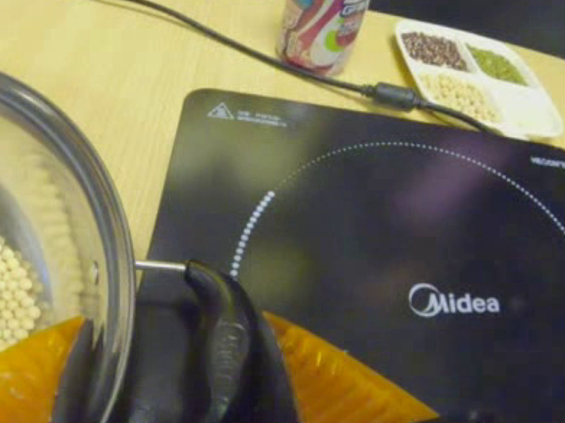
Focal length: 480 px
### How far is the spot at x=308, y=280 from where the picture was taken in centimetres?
The depth of the spot at x=308, y=280 is 19.3 centimetres.

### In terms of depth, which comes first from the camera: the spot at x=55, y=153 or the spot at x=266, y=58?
In this photo, of the spot at x=55, y=153 and the spot at x=266, y=58, the one closer to the camera is the spot at x=55, y=153.

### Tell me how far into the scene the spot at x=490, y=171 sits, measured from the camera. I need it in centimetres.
In camera coordinates, the spot at x=490, y=171 has a depth of 26.0 centimetres.

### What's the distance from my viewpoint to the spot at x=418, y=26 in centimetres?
The depth of the spot at x=418, y=26 is 44.1 centimetres.

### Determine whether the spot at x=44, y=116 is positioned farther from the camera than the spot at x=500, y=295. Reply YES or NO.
NO

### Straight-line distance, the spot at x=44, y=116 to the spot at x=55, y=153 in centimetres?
In the real scene, the spot at x=44, y=116 and the spot at x=55, y=153 are separated by 1.9 centimetres, point to point.

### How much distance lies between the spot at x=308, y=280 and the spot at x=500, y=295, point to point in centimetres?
The distance separating the spot at x=308, y=280 and the spot at x=500, y=295 is roughly 10.0 centimetres.

